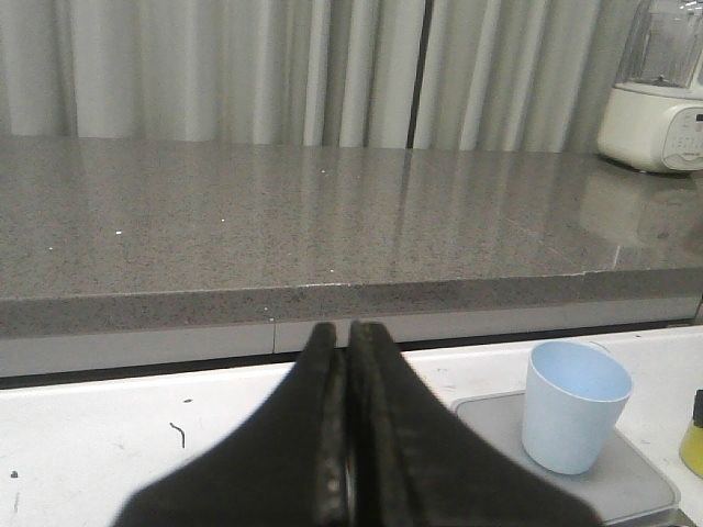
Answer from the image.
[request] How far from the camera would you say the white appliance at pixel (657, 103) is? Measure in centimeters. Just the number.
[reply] 111.4
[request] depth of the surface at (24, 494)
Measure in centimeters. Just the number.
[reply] 41.0
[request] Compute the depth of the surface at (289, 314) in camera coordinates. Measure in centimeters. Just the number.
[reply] 56.7
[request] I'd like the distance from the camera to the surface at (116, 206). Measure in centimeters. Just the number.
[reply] 71.3
